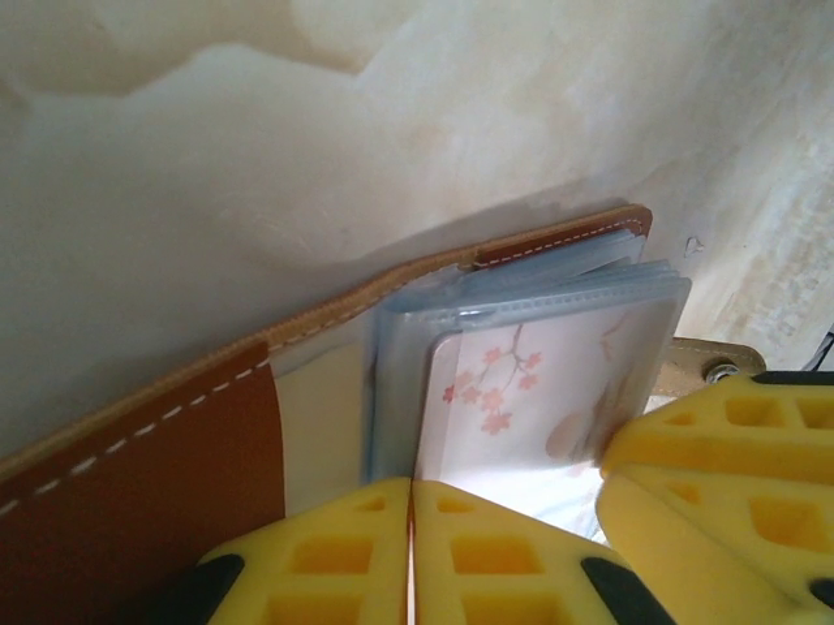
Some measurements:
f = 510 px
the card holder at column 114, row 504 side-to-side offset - 3.4 centimetres left
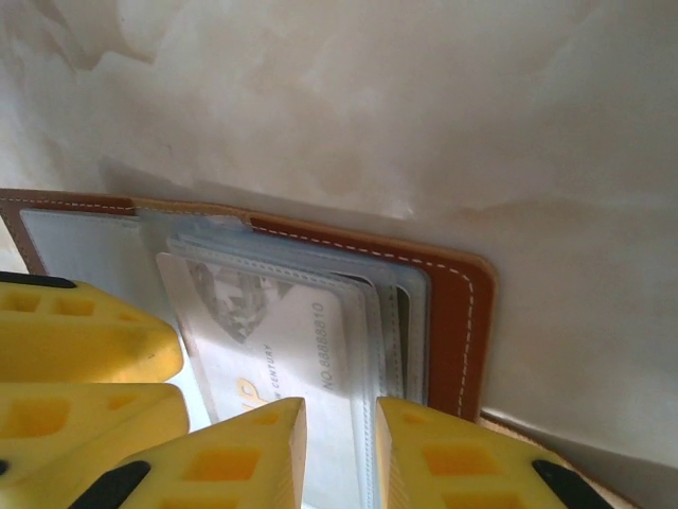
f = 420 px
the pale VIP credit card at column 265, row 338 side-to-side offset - 1.8 centimetres left
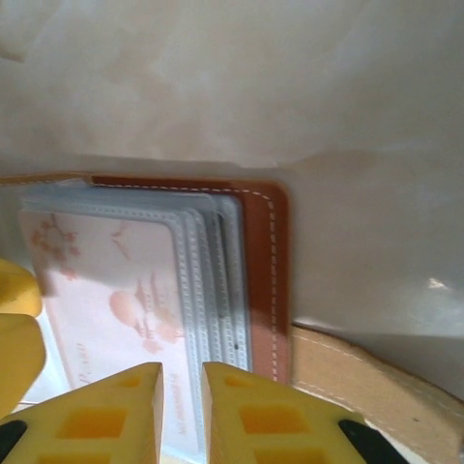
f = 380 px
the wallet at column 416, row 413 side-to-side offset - 5.9 centimetres right
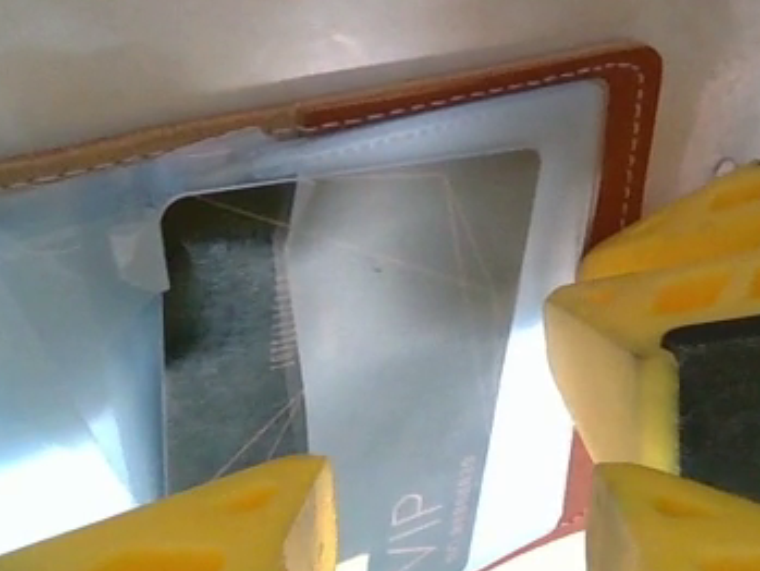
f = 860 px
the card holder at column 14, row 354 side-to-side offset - 5.2 centimetres left
